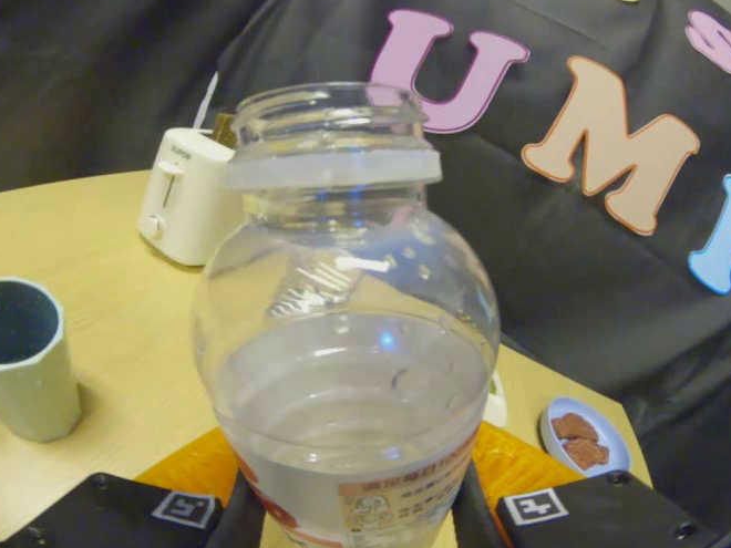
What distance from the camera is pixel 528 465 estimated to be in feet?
0.295

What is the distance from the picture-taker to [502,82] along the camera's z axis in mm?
584

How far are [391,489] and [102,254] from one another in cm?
45.1

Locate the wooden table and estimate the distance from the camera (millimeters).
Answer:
[92,234], 384 millimeters

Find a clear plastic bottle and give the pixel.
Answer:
(348, 323)

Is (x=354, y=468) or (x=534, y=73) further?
(x=534, y=73)

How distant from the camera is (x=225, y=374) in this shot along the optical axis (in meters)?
0.069

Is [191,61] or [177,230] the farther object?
[191,61]

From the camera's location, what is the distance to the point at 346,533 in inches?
2.91

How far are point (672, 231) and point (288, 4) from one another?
42.21 inches

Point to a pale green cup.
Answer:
(20, 362)

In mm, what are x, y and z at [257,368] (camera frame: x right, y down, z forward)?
(-21, 21, 66)

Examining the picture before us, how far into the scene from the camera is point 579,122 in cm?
55.5

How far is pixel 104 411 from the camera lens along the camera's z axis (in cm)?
20.9

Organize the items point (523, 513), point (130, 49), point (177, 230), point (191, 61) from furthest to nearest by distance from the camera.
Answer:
point (191, 61) → point (130, 49) → point (177, 230) → point (523, 513)

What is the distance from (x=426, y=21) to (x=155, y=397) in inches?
33.85

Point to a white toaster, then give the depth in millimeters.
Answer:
(189, 195), 352 millimeters

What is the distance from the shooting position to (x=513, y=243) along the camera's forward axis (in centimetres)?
67.5

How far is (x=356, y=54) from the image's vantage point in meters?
0.655

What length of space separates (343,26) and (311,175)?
847mm

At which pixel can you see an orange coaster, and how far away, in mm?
[189, 467], 89 mm

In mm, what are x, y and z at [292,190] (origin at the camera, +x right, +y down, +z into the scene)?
(-14, -18, 66)
